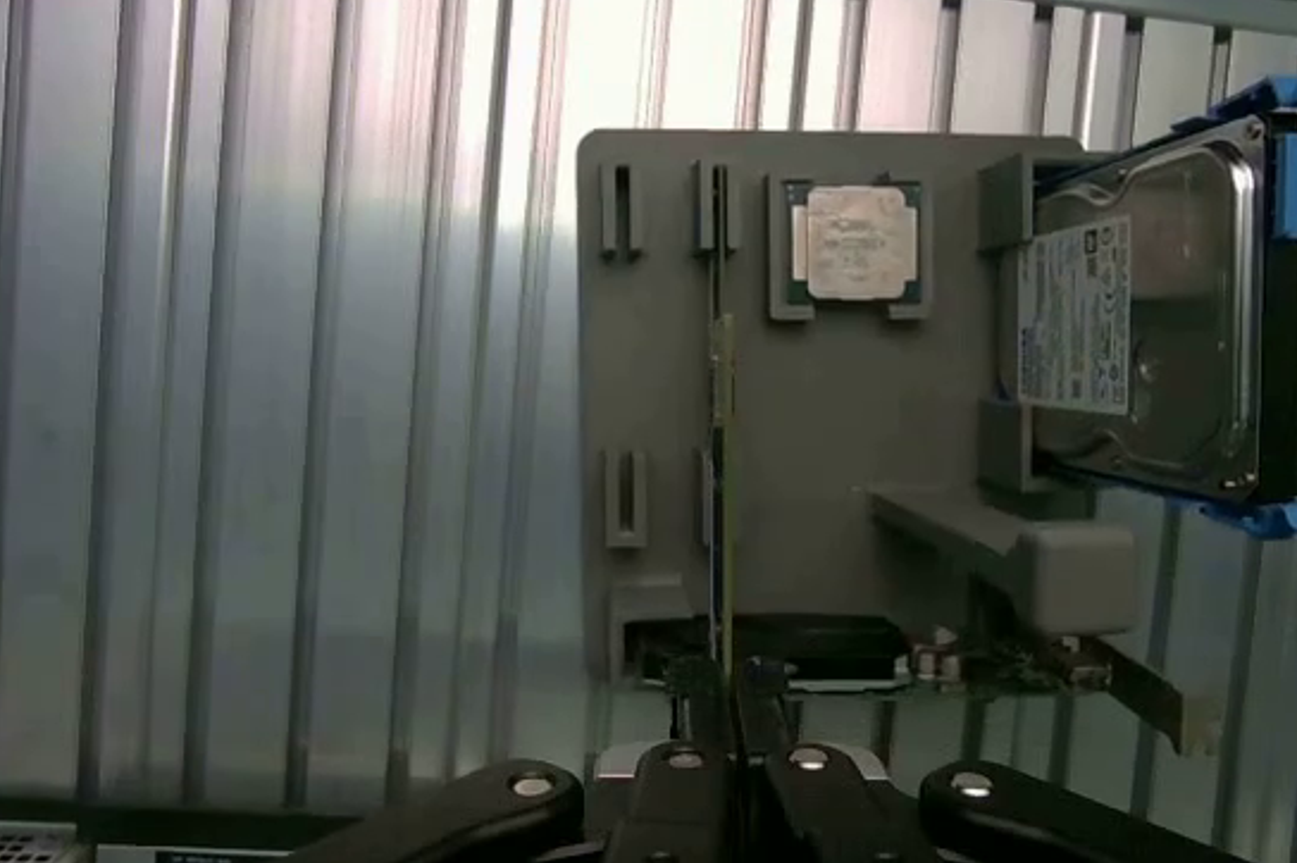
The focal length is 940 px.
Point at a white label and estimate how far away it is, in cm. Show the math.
Pixel: (1076, 270)
Opposite edges: (1074, 227), (1074, 408)
Size in pixels = 408 - 227 = 181 px
Actual size ~ 6.1 cm
Distance = focal length * actual size / size in pixels = 940 * 6.1 / 181 = 31.7 cm
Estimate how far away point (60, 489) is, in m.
0.36
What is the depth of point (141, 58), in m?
0.35
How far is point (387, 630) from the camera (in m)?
0.37
